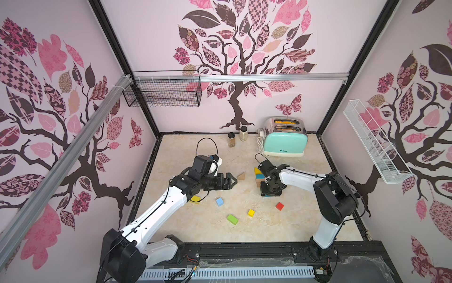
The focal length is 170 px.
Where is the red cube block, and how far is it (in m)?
(279, 206), 0.892 m
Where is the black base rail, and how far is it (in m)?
(355, 262), 0.734 m
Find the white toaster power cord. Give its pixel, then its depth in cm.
(260, 132), 109.2 cm
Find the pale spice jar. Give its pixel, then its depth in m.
(243, 133), 1.136 m
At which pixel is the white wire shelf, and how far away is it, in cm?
(382, 155), 77.0 cm
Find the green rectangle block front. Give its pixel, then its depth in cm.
(232, 218), 84.6 cm
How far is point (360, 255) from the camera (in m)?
0.750
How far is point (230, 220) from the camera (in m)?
0.840
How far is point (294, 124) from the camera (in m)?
1.039
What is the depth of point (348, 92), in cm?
99.0
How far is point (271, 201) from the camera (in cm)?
91.5
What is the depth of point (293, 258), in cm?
74.4
